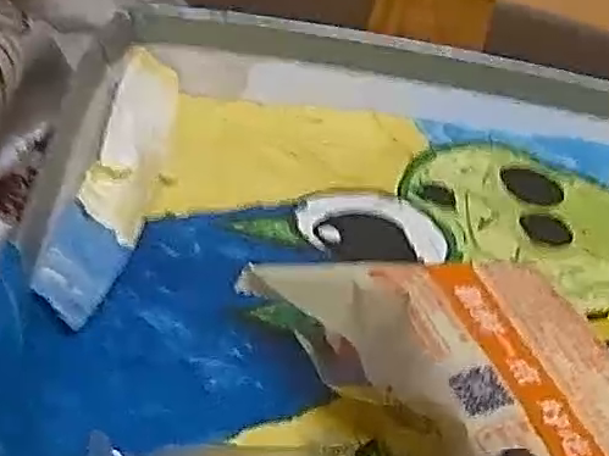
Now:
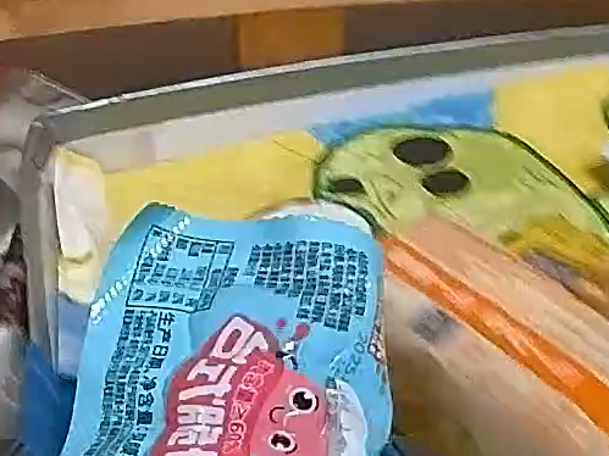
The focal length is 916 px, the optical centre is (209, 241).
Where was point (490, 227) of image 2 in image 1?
[580, 297]
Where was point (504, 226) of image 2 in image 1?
[596, 301]
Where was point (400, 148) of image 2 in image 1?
[510, 175]
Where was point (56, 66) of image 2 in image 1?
out of view
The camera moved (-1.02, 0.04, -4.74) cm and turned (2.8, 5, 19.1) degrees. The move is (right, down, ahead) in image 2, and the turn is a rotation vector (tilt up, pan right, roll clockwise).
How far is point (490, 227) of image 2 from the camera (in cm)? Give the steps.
Match in image 1: (580, 297)
Lens distortion: too large to triangulate
Depth by eye ~ 33.4 cm
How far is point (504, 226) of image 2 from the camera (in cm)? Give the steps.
Match in image 1: (596, 301)
Lens distortion: too large to triangulate
Depth by eye ~ 33.3 cm
